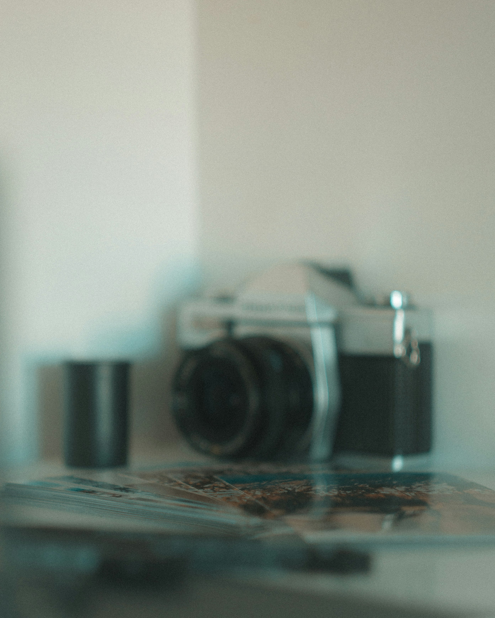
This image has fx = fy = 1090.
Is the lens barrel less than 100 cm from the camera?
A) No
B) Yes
B

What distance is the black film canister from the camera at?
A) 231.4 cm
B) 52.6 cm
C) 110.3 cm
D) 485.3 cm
B

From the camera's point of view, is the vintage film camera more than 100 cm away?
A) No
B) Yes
A

